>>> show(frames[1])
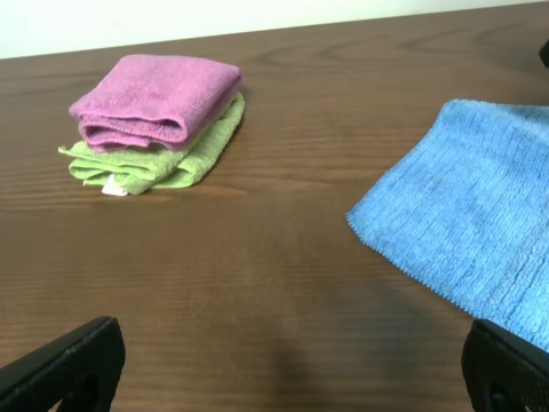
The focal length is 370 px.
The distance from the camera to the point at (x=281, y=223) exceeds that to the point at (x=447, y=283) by 5.3 cm.
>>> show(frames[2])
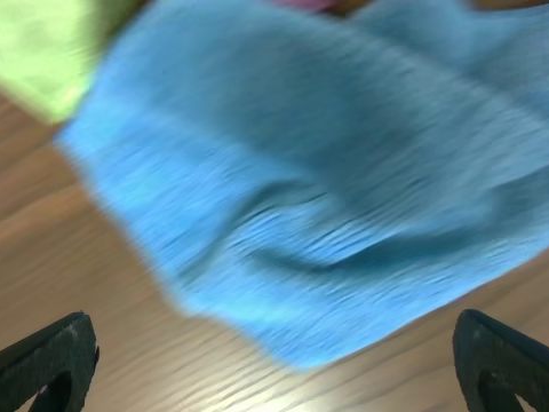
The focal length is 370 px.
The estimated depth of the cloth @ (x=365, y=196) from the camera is 17.8 cm.
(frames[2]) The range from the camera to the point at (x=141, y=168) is 19.8 cm.
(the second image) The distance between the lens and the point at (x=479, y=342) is 8.3 cm.
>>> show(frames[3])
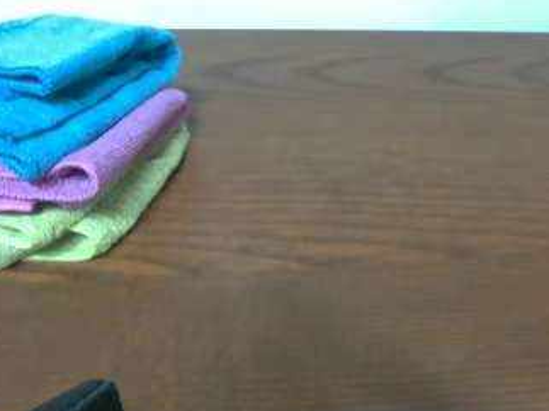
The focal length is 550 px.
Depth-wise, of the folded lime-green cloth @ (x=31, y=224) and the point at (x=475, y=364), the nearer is the point at (x=475, y=364).
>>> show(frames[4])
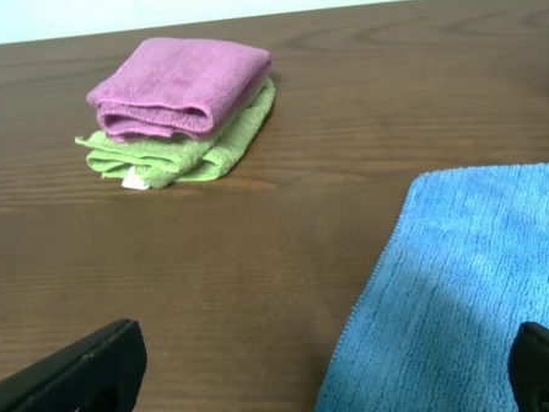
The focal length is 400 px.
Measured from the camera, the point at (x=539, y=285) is 22.2 cm away.
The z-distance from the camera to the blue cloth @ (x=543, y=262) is 23.1 cm.
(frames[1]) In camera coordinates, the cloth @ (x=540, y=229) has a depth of 25.7 cm.
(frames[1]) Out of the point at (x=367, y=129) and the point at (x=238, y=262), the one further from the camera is the point at (x=367, y=129).
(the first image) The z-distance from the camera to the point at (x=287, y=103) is 40.9 cm.
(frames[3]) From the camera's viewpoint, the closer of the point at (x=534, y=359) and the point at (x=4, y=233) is the point at (x=534, y=359).
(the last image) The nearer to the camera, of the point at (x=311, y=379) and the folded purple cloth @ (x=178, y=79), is the point at (x=311, y=379).
